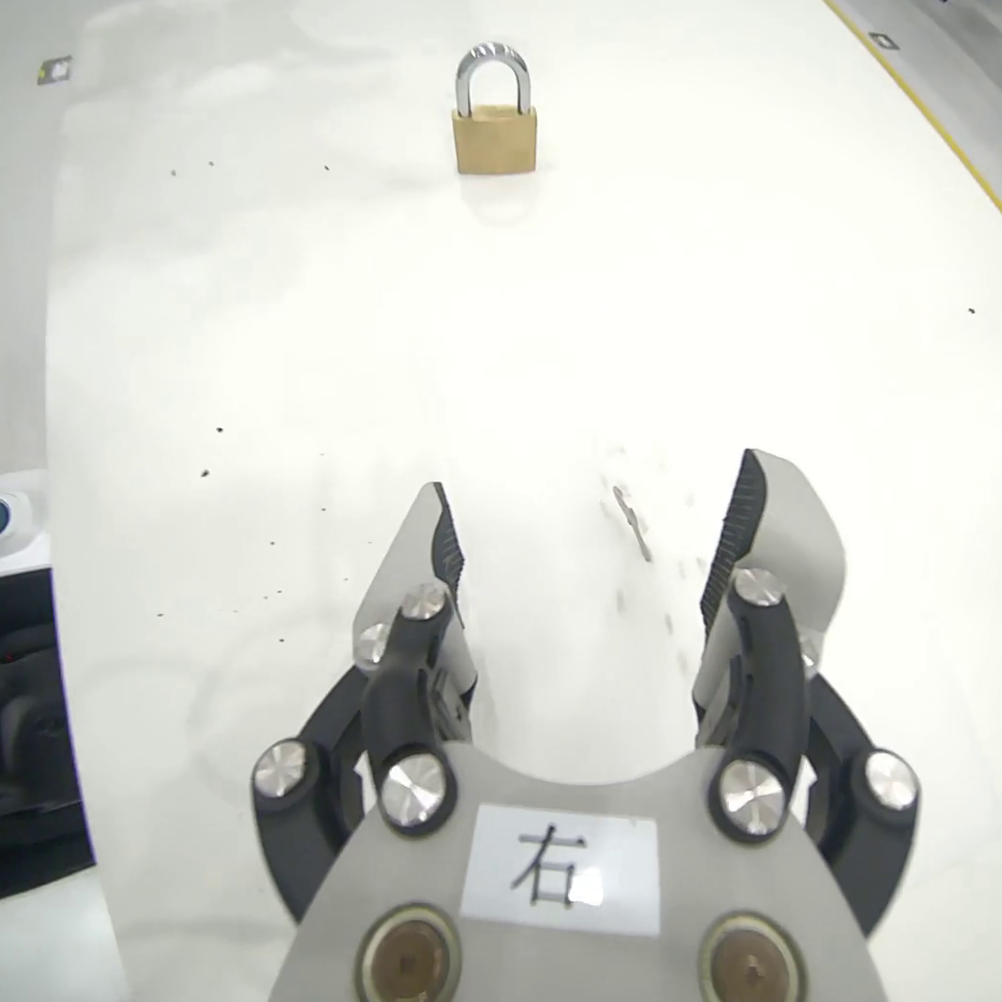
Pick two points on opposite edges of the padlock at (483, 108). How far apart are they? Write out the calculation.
True span ≈ 4.3 cm
Edge pixels: (454, 108), (534, 108)
Span in pixels = 534 - 454 = 80 px
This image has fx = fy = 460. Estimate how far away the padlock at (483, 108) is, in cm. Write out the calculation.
Distance from the camera = focal length * true span / span in pixels = 460 * 4.3 / 80 = 24.7 cm
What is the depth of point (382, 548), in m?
0.19
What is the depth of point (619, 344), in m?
0.23
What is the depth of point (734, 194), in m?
0.28
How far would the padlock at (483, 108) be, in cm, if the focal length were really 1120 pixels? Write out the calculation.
Distance from the camera = focal length * true span / span in pixels = 1120 * 4.3 / 80 = 60.2 cm
